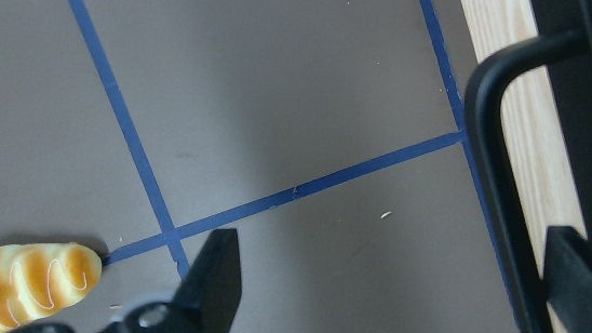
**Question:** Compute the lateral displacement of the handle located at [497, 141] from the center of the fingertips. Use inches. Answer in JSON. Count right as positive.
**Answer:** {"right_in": 1.1}

